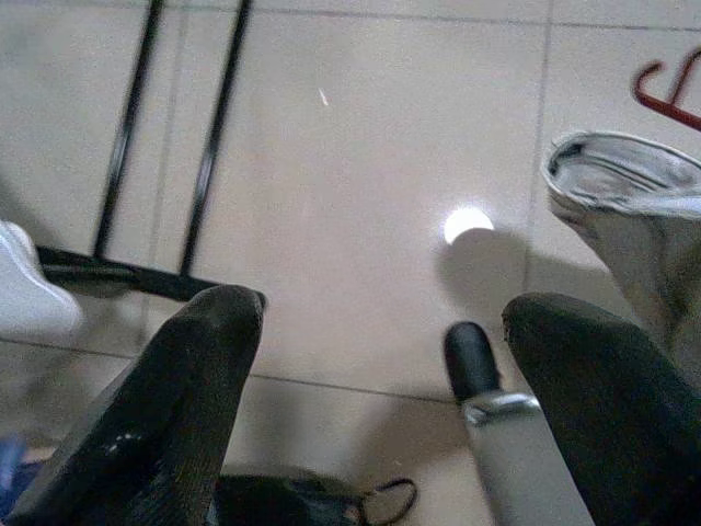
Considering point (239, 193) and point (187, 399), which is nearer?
point (187, 399)

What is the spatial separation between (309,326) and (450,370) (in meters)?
0.22

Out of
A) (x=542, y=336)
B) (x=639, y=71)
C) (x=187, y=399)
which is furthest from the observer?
(x=639, y=71)

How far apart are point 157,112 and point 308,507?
60.8cm

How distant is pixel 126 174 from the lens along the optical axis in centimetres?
69.7

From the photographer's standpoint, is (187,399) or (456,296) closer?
(187,399)

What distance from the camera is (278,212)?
26.70 inches

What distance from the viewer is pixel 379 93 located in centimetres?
66.9

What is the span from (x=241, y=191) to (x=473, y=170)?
13.95 inches

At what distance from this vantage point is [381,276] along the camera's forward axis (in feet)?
2.18

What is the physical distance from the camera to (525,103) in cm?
65.1

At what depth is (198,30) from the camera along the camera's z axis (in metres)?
0.68

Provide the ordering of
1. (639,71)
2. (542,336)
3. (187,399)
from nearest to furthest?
(187,399) → (542,336) → (639,71)

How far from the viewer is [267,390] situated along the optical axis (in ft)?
2.26

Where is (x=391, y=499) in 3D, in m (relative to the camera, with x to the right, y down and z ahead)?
(0.053, 0.347, 0.645)

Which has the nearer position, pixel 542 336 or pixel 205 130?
pixel 542 336

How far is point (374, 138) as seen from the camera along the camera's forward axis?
2.192ft

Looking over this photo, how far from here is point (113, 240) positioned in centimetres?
70.7

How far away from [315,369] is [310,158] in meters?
0.32

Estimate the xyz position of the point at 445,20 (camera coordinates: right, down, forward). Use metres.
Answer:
(0.137, -0.370, 0.665)

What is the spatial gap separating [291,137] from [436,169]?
22.5 centimetres

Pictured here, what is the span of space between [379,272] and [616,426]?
1.966 ft

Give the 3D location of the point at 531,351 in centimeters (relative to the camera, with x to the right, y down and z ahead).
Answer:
(3.8, 1.9, 9.4)
